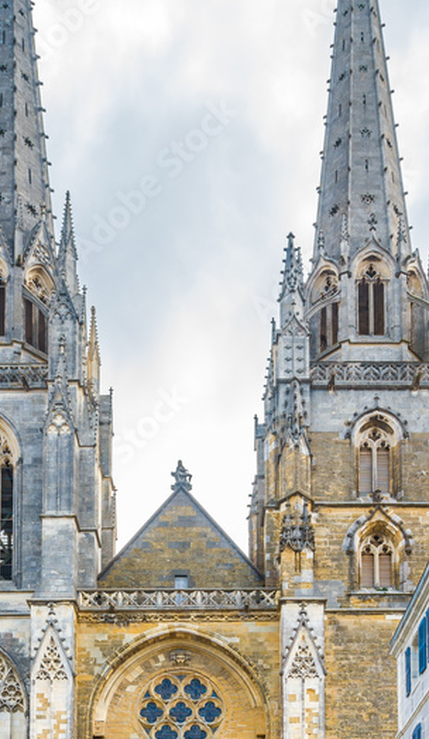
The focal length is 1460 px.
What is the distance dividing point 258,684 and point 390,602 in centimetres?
424

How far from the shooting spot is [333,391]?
43.0 metres

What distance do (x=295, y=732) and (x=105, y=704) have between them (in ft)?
17.7

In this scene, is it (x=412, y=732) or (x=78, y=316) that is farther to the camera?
(x=78, y=316)

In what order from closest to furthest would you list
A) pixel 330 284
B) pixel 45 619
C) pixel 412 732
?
pixel 412 732
pixel 45 619
pixel 330 284

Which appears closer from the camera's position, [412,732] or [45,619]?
[412,732]

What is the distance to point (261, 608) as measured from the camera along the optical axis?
39.8 m

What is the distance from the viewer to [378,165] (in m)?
47.8

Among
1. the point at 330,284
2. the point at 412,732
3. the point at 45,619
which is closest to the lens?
the point at 412,732

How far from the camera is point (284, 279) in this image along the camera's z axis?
147ft

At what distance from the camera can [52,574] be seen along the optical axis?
3868 centimetres

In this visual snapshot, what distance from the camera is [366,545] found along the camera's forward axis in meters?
40.9

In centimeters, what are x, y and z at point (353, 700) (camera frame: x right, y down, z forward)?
(370, 879, 3836)

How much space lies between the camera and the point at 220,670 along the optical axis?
131ft

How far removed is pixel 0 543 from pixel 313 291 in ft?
42.9

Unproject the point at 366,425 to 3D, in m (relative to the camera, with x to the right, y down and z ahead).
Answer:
(4.41, 1.63, 42.47)

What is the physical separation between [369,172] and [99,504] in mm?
13989

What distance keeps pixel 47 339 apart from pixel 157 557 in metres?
7.45

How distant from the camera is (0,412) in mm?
41964

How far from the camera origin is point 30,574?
39991mm

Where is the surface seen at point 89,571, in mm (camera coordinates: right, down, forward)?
(-3568, 5783, 41288)

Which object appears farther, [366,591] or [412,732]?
[366,591]

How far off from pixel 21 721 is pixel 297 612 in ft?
26.2
